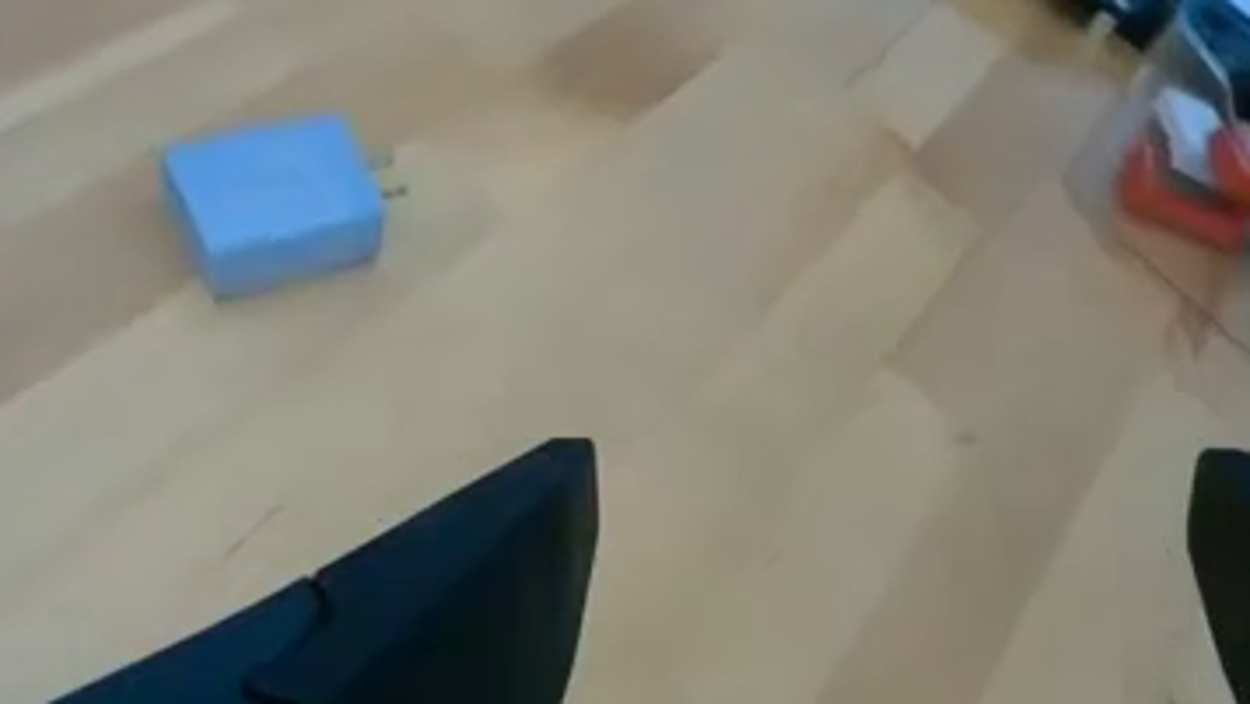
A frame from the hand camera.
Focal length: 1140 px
(1) Considering only width, is the light blue rectangular block @ (271, 183) too wide to pass between fingers opened to 0.13 m?
Solution: No
(2) Picture the camera frozen in place: which way must the light blue rectangular block @ (271, 183) move to reach the horizontal centre of the image?
Solution: right
